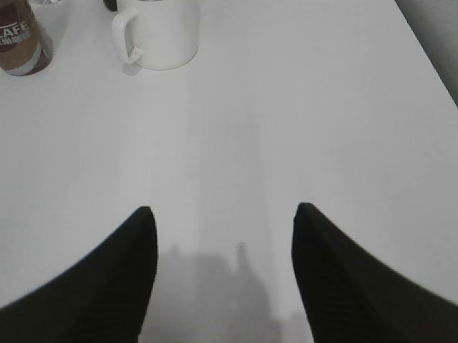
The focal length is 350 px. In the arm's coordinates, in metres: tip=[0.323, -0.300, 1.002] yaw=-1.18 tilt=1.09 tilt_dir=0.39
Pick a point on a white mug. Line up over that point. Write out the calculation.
White mug: at (154, 31)
Where the gripper would land: (225, 337)
Offset right in the picture ~ -0.072 m
Offset up in the picture ~ 0.280 m
Picture right, in the arm's axes = (cos(yaw), sin(yaw)) = (cos(-1.18), sin(-1.18)) = (0.381, -0.925)
Picture up, in the arm's axes = (-sin(yaw), cos(yaw)) = (0.925, 0.381)
Move = offset right * picture right + offset up * picture up = -0.072 * (0.381, -0.925) + 0.280 * (0.925, 0.381) = (0.232, 0.173) m
Target = tip + move = (0.323, -0.300) + (0.232, 0.173) = (0.555, -0.127) m
Distance to move = sqrt(0.232**2 + 0.173**2) = 0.289 m
Lined up before moving (within 0.02 m)? 0.289 >= 0.02, so no
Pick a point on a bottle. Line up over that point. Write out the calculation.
Bottle: at (26, 49)
Where the gripper would land: (225, 337)
Offset right in the picture ~ -0.206 m
Offset up in the picture ~ 0.269 m
Picture right, in the arm's axes = (cos(yaw), sin(yaw)) = (cos(-1.18), sin(-1.18)) = (0.381, -0.925)
Picture up, in the arm's axes = (-sin(yaw), cos(yaw)) = (0.925, 0.381)
Move = offset right * picture right + offset up * picture up = -0.206 * (0.381, -0.925) + 0.269 * (0.925, 0.381) = (0.170, 0.293) m
Target = tip + move = (0.323, -0.300) + (0.170, 0.293) = (0.493, -0.007) m
Distance to move = sqrt(0.170**2 + 0.293**2) = 0.339 m
Lined up before moving (within 0.02 m)? 0.339 >= 0.02, so no
